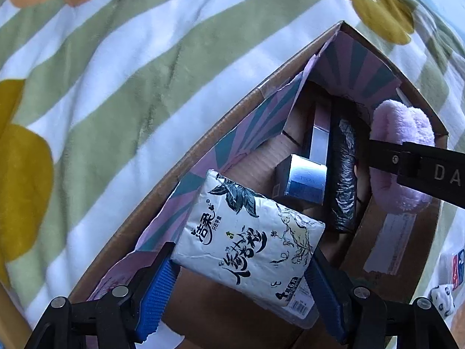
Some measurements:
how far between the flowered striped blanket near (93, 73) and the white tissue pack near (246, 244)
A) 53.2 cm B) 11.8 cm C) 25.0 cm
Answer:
C) 25.0 cm
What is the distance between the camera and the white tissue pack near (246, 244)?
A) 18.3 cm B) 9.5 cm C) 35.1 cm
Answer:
B) 9.5 cm
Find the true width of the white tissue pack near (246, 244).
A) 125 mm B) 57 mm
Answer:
B) 57 mm
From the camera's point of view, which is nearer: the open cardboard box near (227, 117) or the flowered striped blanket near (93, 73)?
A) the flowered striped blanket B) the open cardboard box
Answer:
B) the open cardboard box
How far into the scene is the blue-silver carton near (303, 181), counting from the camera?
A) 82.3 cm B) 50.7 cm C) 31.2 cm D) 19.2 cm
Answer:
D) 19.2 cm
